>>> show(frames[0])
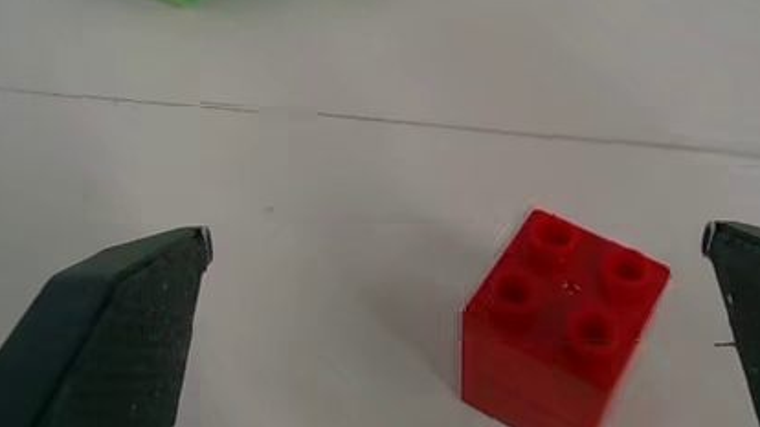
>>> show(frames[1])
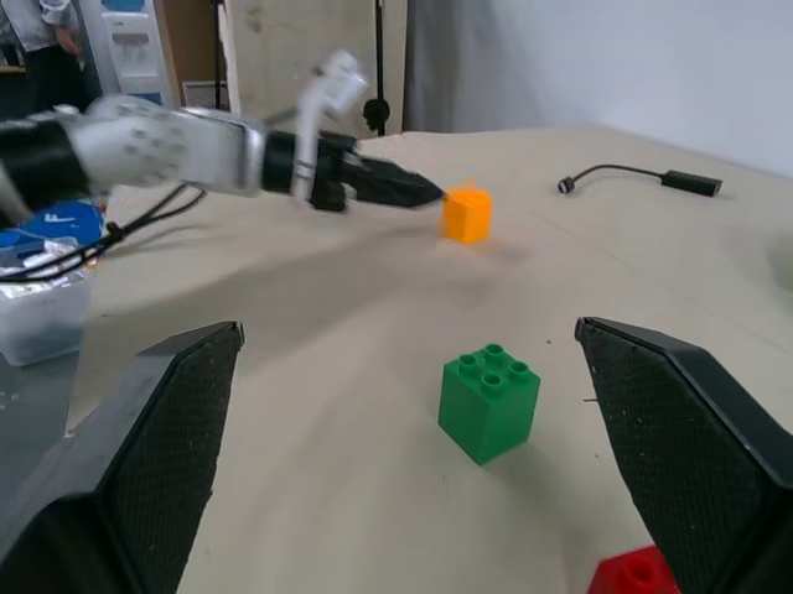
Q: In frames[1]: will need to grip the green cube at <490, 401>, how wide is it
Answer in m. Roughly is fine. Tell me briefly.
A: Something like 0.05 meters.
